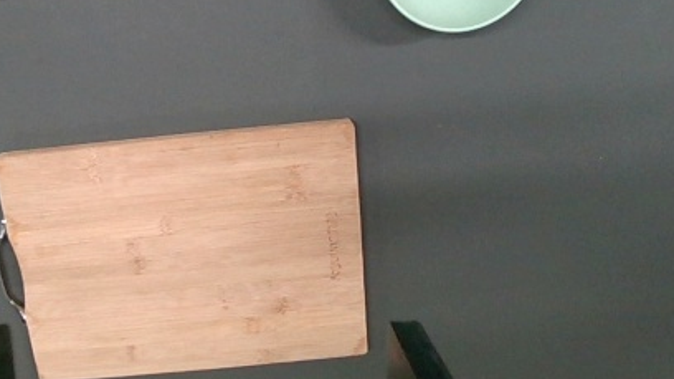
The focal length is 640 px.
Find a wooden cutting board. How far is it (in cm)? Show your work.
Position in the image: (195, 250)
Edge pixels: (20, 268), (360, 236)
Span in the image = √((360 − 20)² + (268 − 236)²) = 342 px
Actual span ≈ 32.3 cm
Distance from the camera = focal length × actual span / span in the image = 640 × 32.3 / 342 = 60.4 cm
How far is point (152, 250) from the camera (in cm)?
60.1
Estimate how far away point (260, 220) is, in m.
0.593
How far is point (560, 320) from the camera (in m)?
0.631
